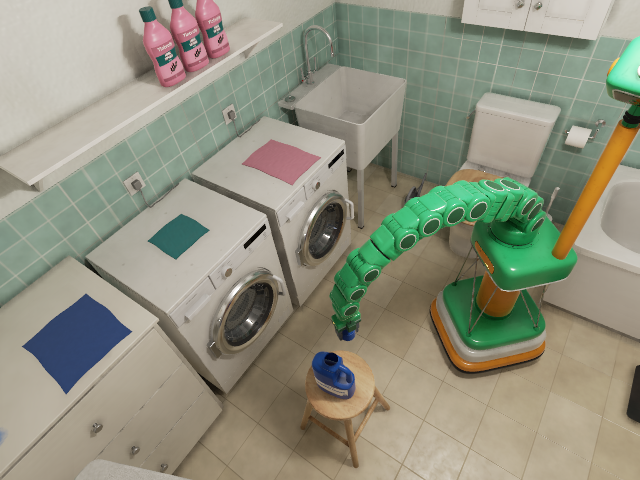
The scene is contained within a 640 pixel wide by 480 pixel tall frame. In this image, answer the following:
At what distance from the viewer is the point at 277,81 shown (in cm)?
236.3

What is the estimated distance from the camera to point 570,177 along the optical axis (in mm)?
2416

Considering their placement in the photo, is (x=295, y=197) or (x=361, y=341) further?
(x=361, y=341)

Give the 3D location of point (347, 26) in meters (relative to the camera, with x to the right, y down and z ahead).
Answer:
(0.180, -1.396, 2.598)

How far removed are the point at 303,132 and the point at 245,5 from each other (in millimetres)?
672

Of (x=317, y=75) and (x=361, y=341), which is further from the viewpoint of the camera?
(x=317, y=75)

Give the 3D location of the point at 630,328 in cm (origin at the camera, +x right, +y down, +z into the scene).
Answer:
(158.3, 45.1, 202.5)

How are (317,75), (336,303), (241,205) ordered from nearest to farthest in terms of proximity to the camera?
(336,303), (241,205), (317,75)

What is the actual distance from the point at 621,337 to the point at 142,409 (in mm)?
2370

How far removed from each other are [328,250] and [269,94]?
98.7cm

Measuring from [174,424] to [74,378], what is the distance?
597 millimetres

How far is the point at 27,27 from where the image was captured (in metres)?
1.286

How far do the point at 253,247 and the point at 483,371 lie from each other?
129.6 cm

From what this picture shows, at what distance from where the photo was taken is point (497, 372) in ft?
6.771

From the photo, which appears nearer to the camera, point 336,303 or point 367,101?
point 336,303

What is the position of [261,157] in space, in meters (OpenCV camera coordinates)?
(-0.306, -0.432, 2.080)

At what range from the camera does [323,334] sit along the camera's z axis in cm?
231.2

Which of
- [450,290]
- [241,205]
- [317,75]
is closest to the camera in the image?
[241,205]

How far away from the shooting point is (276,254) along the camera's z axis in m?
2.005

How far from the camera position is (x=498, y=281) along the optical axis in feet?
4.993

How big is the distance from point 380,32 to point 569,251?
1.790 metres

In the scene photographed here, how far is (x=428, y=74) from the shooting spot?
8.196ft

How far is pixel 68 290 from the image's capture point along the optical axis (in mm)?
1555
